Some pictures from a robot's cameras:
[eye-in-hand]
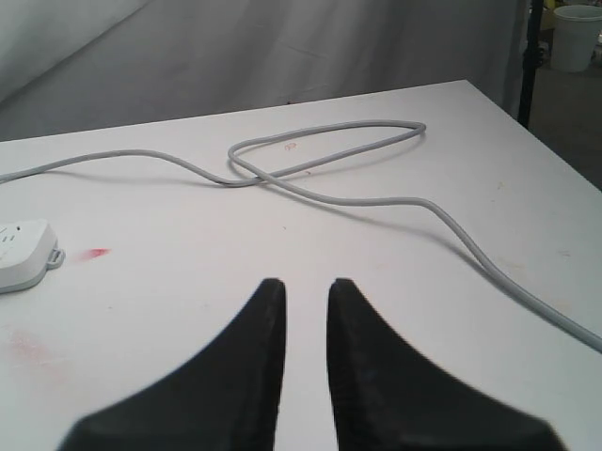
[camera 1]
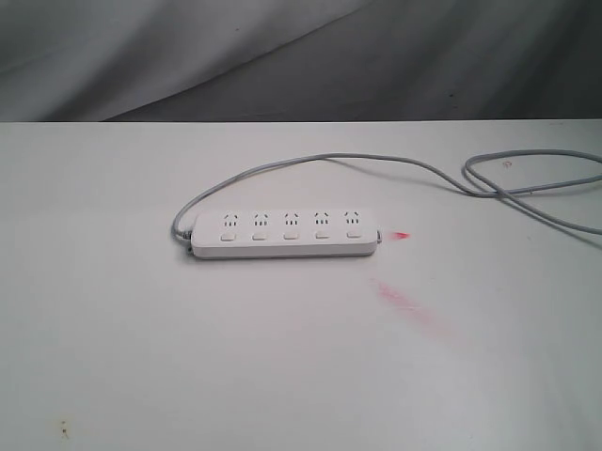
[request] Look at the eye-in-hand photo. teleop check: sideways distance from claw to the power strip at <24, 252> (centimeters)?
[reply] 22.8 left
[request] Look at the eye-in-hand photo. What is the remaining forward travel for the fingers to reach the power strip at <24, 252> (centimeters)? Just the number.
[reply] 25.2
